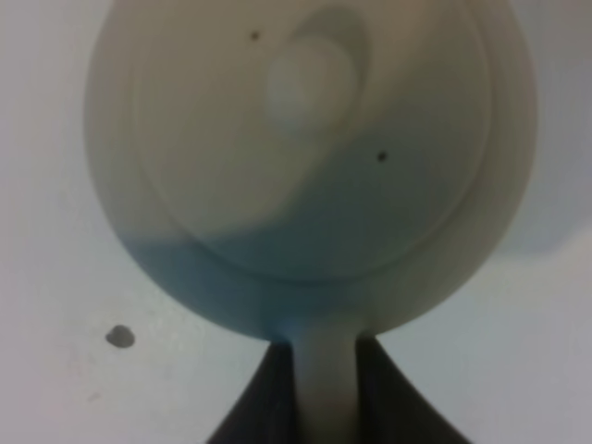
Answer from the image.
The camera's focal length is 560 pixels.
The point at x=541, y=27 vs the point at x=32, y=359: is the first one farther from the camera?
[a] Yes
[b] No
[b]
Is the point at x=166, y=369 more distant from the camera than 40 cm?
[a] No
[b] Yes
[a]
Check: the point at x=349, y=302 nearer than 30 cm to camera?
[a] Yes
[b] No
[a]
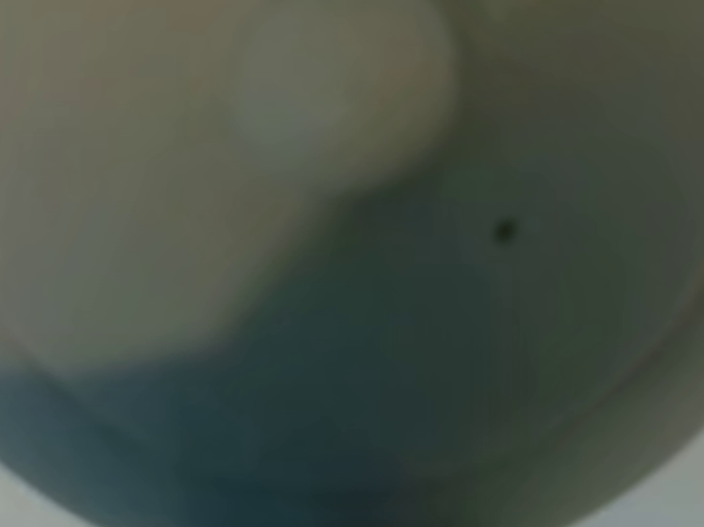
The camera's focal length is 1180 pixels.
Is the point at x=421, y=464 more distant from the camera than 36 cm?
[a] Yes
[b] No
[b]
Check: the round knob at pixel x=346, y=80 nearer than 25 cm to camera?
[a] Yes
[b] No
[a]
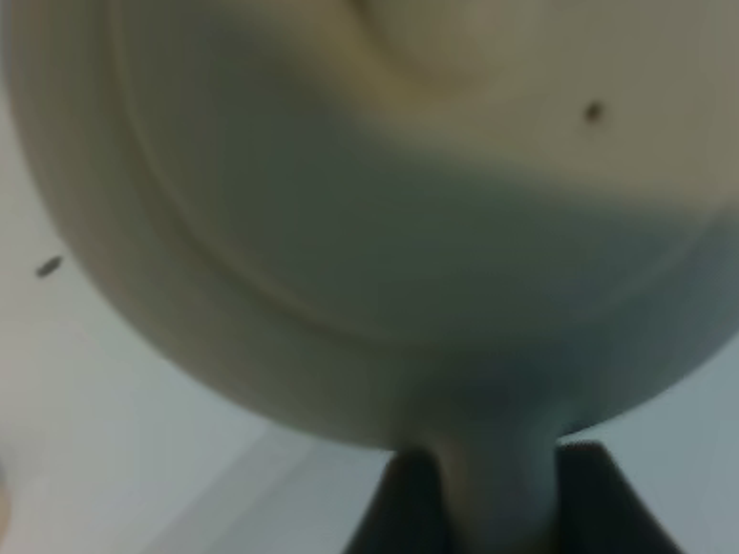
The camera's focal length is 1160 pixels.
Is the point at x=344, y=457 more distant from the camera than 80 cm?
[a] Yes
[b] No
[b]
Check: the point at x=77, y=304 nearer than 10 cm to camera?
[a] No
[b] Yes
[a]
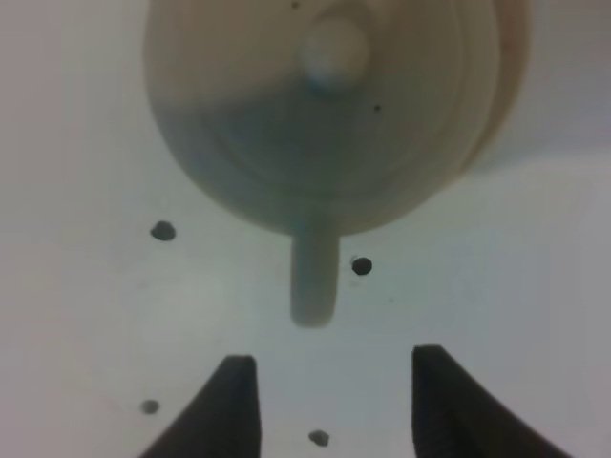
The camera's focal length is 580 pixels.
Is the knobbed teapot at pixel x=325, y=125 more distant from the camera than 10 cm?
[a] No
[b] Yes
[b]
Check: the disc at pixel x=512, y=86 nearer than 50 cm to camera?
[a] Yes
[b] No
[a]
